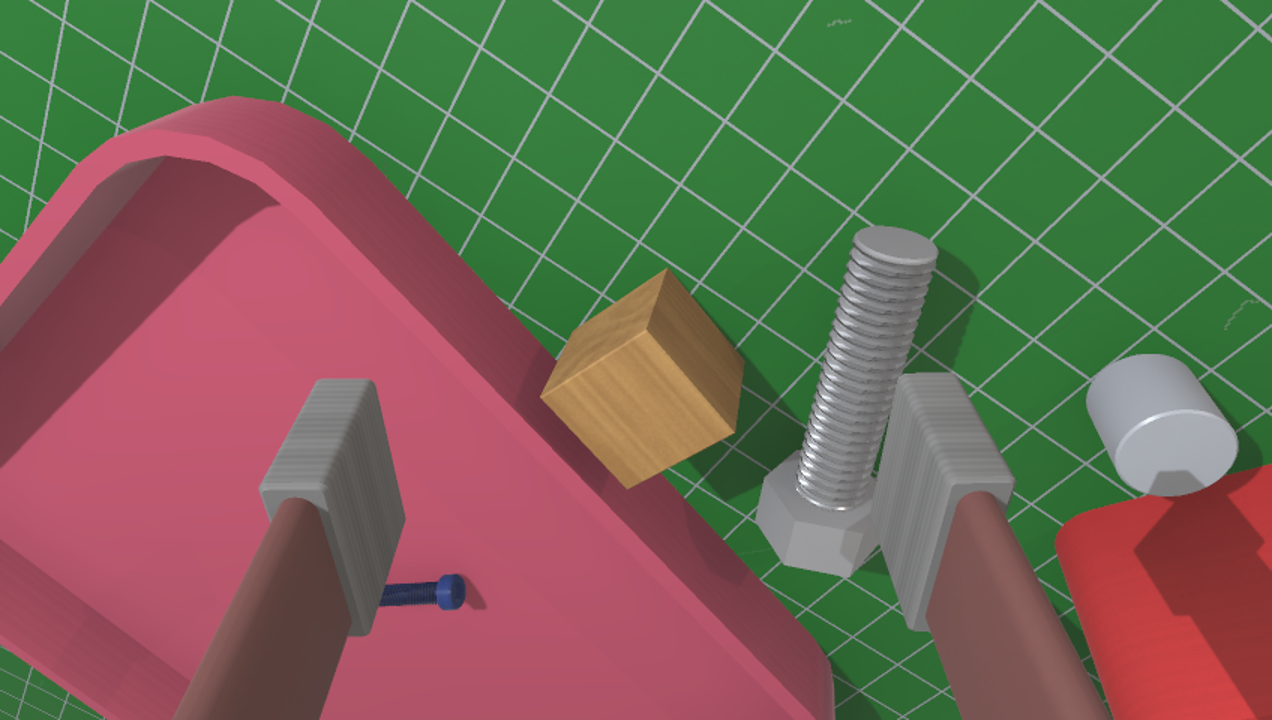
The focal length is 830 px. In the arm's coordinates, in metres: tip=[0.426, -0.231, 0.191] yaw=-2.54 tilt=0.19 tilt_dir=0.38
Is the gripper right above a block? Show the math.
Block: at (647, 381)
Spot straight below the gripper: (724, 152)
Gap right in the image ≈ -0.013 m
Gap up in the image ≈ -0.046 m
Image right, in the arm's axes = (cos(yaw), sin(yaw)) = (cos(-2.54), sin(-2.54)) = (-0.824, -0.566)
Image up, in the arm's axes = (-sin(yaw), cos(yaw)) = (0.566, -0.824)
Move = gap right * image right + gap up * image up = -0.013 * (-0.824, -0.566) + (-0.046) * (0.566, -0.824) = (-0.015, 0.045) m
New position = tip + move = (0.426, -0.231) + (-0.015, 0.045) = (0.411, -0.186) m
Distance to move = sqrt((-0.015)^2 + 0.045^2) = 0.047 m
Lined up (within 0.02 m)? 0.047 >= 0.02, so no
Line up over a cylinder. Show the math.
Cylinder: at (1160, 426)
Spot straight below the gripper: (724, 152)
Gap right in the image ≈ 0.107 m
Gap up in the image ≈ -0.051 m
Image right, in the arm's axes = (cos(yaw), sin(yaw)) = (cos(-2.54), sin(-2.54)) = (-0.824, -0.566)
Image up, in the arm's axes = (-sin(yaw), cos(yaw)) = (0.566, -0.824)
Move = gap right * image right + gap up * image up = 0.107 * (-0.824, -0.566) + (-0.051) * (0.566, -0.824) = (-0.117, -0.019) m
New position = tip + move = (0.426, -0.231) + (-0.117, -0.019) = (0.309, -0.250) m
Distance to move = sqrt((-0.117)^2 + (-0.019)^2) = 0.119 m
Already lined up (within 0.02 m)? 0.119 >= 0.02, so no
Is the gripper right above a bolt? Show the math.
Bolt: at (849, 408)
Spot straight below the gripper: (724, 152)
Gap right in the image ≈ 0.036 m
Gap up in the image ≈ -0.057 m
Image right, in the arm's axes = (cos(yaw), sin(yaw)) = (cos(-2.54), sin(-2.54)) = (-0.824, -0.566)
Image up, in the arm's axes = (-sin(yaw), cos(yaw)) = (0.566, -0.824)
Move = gap right * image right + gap up * image up = 0.036 * (-0.824, -0.566) + (-0.057) * (0.566, -0.824) = (-0.062, 0.027) m
New position = tip + move = (0.426, -0.231) + (-0.062, 0.027) = (0.364, -0.204) m
Distance to move = sqrt((-0.062)^2 + 0.027^2) = 0.068 m
Lined up (within 0.02 m)? 0.068 >= 0.02, so no
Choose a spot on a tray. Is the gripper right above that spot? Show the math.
Tray: at (203, 387)
Spot straight below the gripper: (724, 152)
Gap right in the image ≈ -0.167 m
Gap up in the image ≈ -0.086 m
Image right, in the arm's axes = (cos(yaw), sin(yaw)) = (cos(-2.54), sin(-2.54)) = (-0.824, -0.566)
Image up, in the arm's axes = (-sin(yaw), cos(yaw)) = (0.566, -0.824)
Move = gap right * image right + gap up * image up = -0.167 * (-0.824, -0.566) + (-0.086) * (0.566, -0.824) = (0.089, 0.165) m
New position = tip + move = (0.426, -0.231) + (0.089, 0.165) = (0.515, -0.066) m
Distance to move = sqrt(0.089^2 + 0.165^2) = 0.187 m
Lined up (within 0.02 m)? 0.187 >= 0.02, so no
